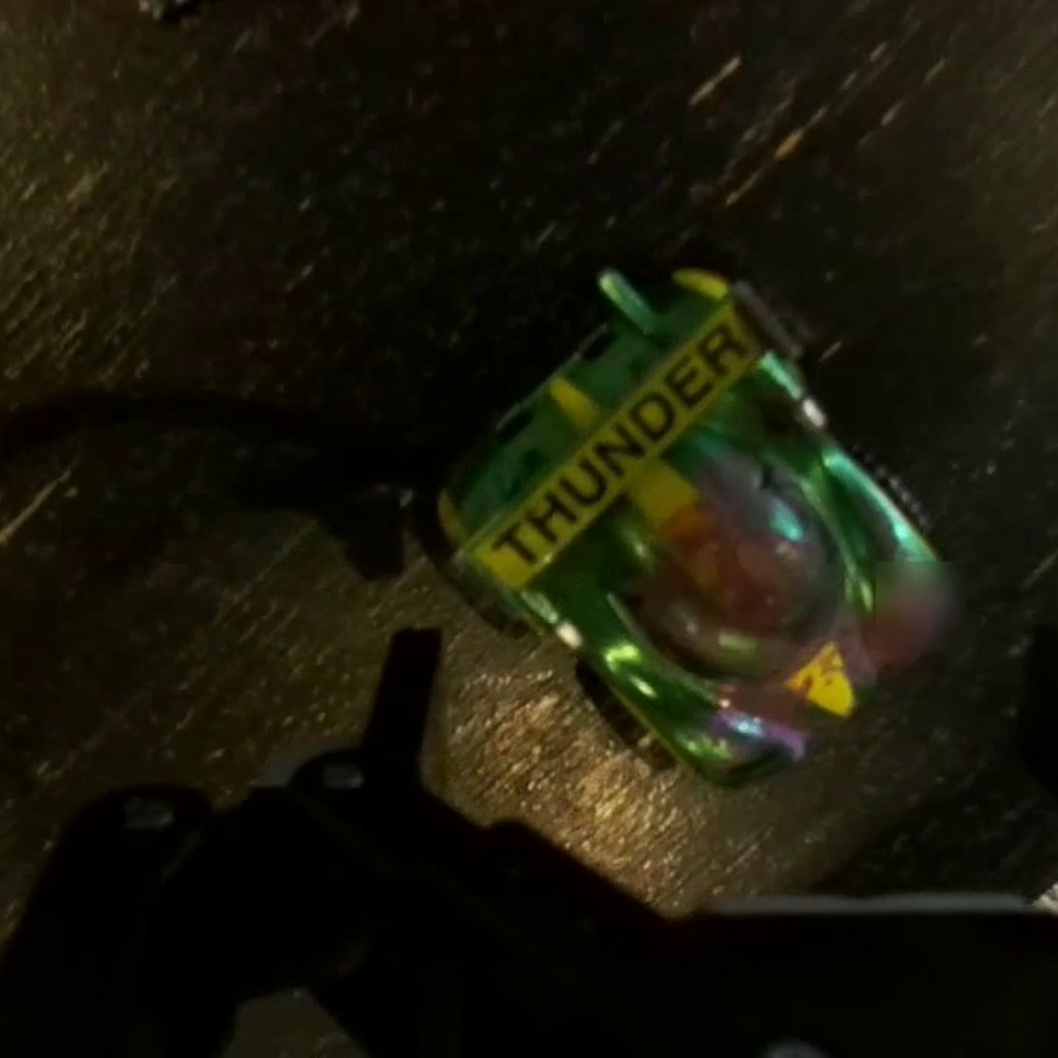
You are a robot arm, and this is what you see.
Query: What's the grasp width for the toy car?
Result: Around 69 mm.
